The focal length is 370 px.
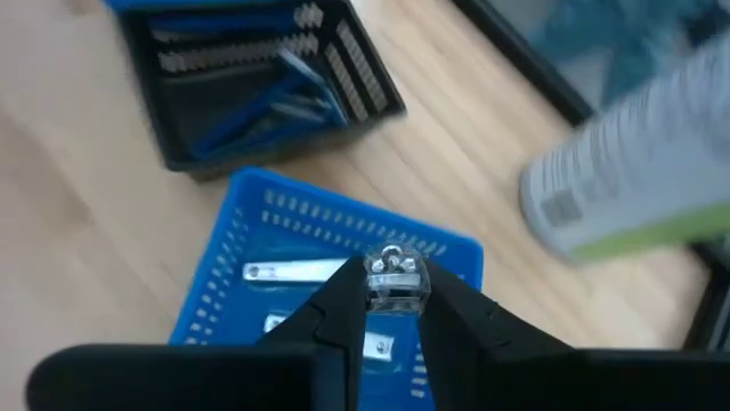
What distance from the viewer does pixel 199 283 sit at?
0.175 m

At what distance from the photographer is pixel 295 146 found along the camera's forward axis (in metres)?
0.243

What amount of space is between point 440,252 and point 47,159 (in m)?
0.252

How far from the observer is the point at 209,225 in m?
0.241

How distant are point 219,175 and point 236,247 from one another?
0.056 m

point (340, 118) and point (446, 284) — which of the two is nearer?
point (446, 284)

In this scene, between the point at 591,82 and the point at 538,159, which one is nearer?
the point at 538,159

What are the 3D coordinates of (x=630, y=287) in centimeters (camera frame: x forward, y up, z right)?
(32.9, -7.1, 24.1)

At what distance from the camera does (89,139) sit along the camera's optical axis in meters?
0.238

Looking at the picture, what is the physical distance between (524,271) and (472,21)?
0.266m

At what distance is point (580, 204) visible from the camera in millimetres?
268

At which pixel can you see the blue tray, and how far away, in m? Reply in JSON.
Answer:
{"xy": [234, 293], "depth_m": 0.226}

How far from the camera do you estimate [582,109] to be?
37.0 centimetres

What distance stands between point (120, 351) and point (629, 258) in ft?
1.344

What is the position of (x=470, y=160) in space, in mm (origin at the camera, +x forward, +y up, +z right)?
(325, 41, 96)

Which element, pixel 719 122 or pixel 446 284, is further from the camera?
pixel 719 122

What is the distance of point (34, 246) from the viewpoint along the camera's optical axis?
0.685 ft

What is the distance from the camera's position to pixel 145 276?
220mm
